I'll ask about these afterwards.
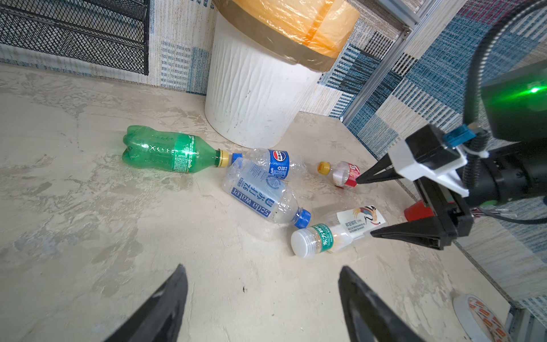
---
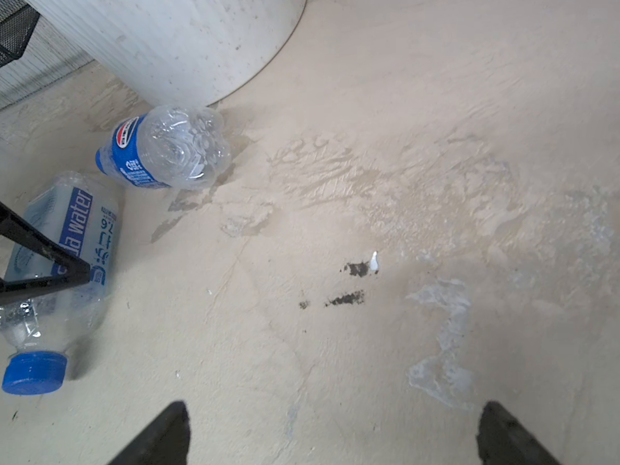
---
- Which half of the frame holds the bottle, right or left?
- left
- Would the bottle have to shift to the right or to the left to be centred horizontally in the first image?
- right
